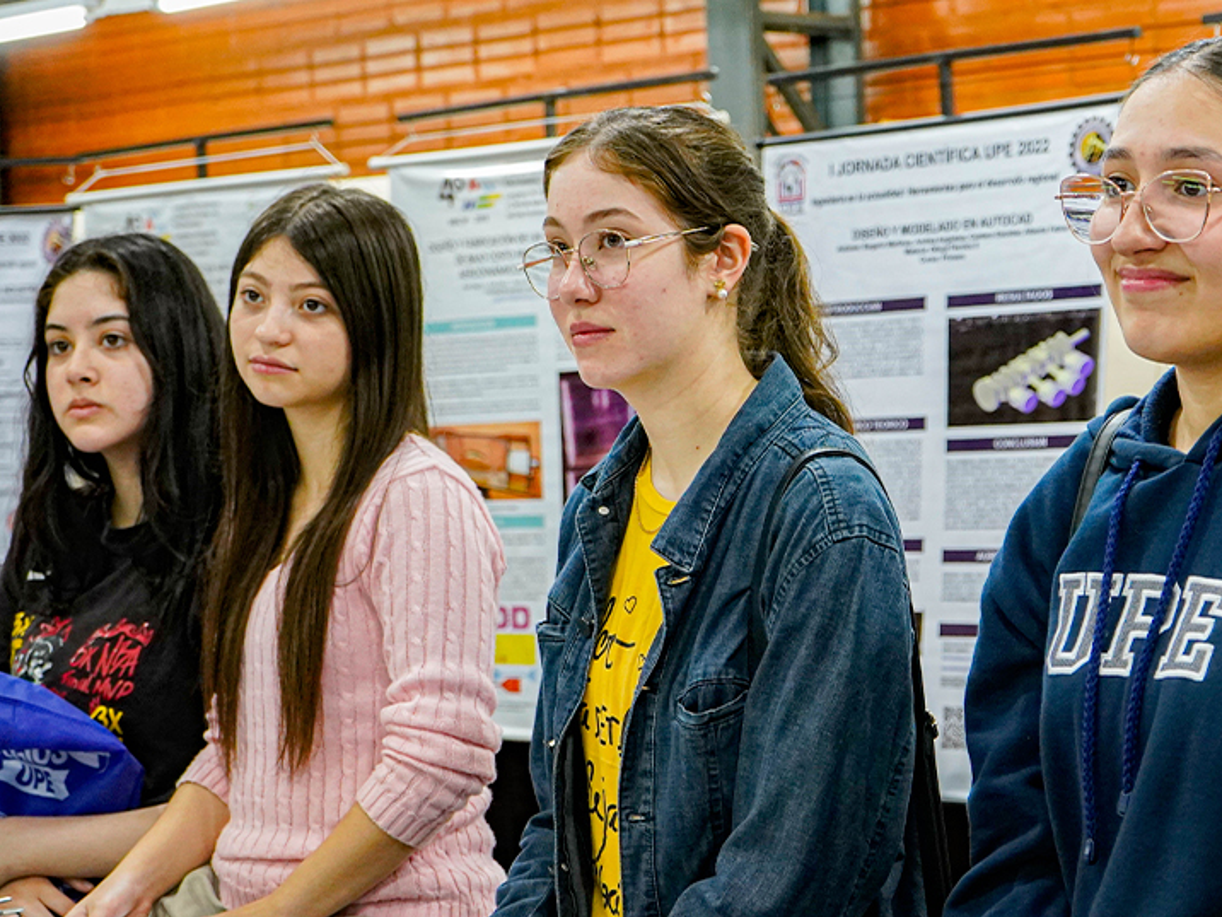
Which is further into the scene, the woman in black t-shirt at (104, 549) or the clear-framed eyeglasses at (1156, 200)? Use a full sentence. Comparing how far the woman in black t-shirt at (104, 549) and the clear-framed eyeglasses at (1156, 200) are from the camera, the farther is the woman in black t-shirt.
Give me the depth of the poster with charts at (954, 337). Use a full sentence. From the look of it, the poster with charts at (954, 337) is 3.38 m from the camera.
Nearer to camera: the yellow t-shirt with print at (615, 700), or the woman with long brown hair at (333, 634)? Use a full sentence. Of the two, the yellow t-shirt with print at (615, 700) and the woman with long brown hair at (333, 634), the one nearest the camera is the yellow t-shirt with print.
